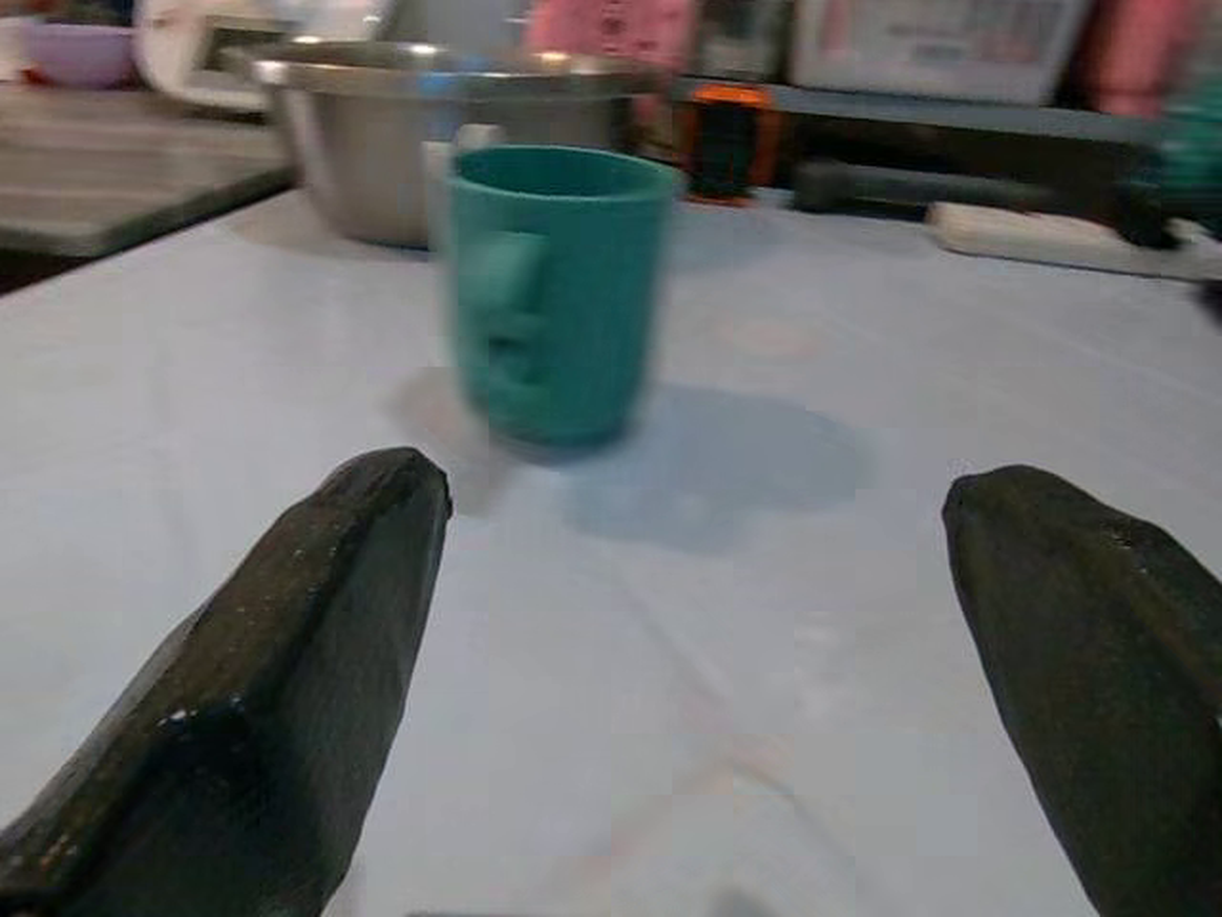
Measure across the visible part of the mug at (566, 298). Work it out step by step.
Physical span ≈ 6.9 cm
Edges: (447, 282), (653, 311)
Apparent span = √((653 − 447)² + (311 − 282)²) = 208 px
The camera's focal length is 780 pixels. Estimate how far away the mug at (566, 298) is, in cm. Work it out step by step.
Depth = focal length × physical span ÷ apparent span = 780 × 6.9 ÷ 208 = 25.9 cm
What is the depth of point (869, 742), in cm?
18.5
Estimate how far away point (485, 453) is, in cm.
28.4
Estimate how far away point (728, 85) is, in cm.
70.3
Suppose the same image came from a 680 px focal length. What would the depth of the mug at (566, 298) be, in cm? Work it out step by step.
Depth = focal length × physical span ÷ apparent span = 680 × 6.9 ÷ 208 = 22.6 cm
